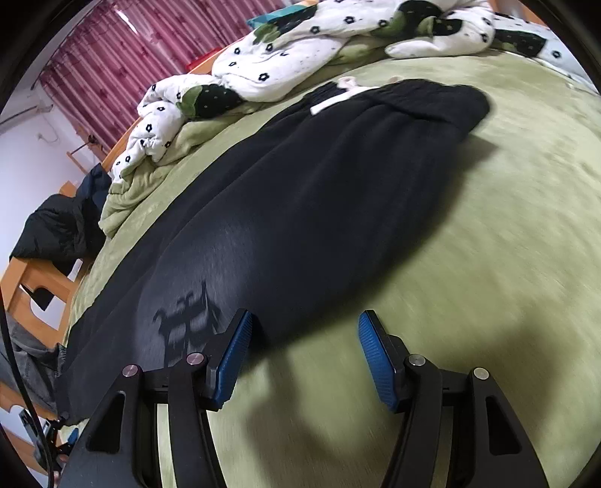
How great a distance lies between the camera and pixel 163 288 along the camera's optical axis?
0.557 ft

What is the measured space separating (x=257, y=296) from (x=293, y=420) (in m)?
0.071

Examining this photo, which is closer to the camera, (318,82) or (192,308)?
(192,308)

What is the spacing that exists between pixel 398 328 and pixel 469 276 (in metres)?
0.044

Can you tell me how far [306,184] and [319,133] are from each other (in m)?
0.056

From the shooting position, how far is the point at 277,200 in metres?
0.149

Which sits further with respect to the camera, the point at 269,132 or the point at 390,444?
the point at 269,132

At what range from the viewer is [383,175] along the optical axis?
119mm

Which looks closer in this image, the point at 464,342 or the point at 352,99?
the point at 464,342

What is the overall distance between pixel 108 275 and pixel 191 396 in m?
0.587

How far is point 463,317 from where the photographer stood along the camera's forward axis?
86 mm

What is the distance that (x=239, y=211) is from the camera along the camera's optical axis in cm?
16.2

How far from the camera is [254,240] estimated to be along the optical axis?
14.0 cm

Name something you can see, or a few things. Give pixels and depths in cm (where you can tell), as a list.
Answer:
- printed logo [184,322]: 14.1 cm
- spotted quilt [300,49]

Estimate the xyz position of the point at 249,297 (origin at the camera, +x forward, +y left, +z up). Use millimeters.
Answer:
(127, 31, -23)

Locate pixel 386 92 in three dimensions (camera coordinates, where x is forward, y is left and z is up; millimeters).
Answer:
(148, -68, 136)

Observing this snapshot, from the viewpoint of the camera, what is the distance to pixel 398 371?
6.6 centimetres

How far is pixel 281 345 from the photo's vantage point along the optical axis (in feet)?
0.408
